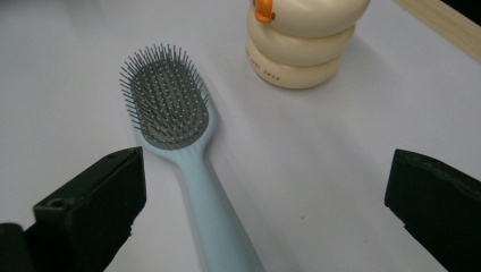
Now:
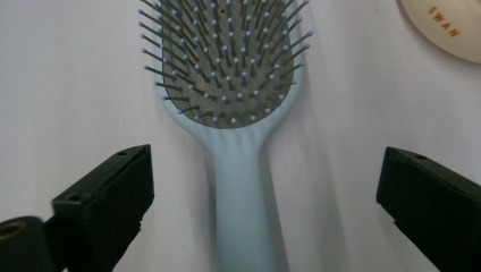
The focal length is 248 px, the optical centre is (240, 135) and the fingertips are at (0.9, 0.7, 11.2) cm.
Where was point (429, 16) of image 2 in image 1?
[265, 74]
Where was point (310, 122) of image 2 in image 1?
[226, 150]
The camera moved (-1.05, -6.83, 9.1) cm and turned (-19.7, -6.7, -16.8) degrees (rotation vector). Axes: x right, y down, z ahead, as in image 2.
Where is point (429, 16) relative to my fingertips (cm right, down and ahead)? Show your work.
Same point in image 1: (265, 74)
Lens distortion: small
With the camera's turn undone = (265, 74) rotated by (19.7, 6.7, 16.8) degrees = (335, -14)
Disparity in x = 335 - 429 = -94 px
Pixels from centre = 335 - 240 = 95 px
Depth = (focal length × move right - pixels from centre × move ahead) / disparity = (248 × (-1.05) - 95 × 9.1) / (-94) = (-260.4 - 864.5) / (-94) = -1124.9 / (-94) = 12.0 cm
Right of the camera ≈ 9.3 cm
Down from the camera ≈ -5.8 cm
From the fingertips = (right, down, depth) - fingertips = (9.3, -5.8, 12.0) - (0.9, 0.7, 11.2) = (8.4, -6.5, 0.8) cm
Is that point where the fingertips would close? no
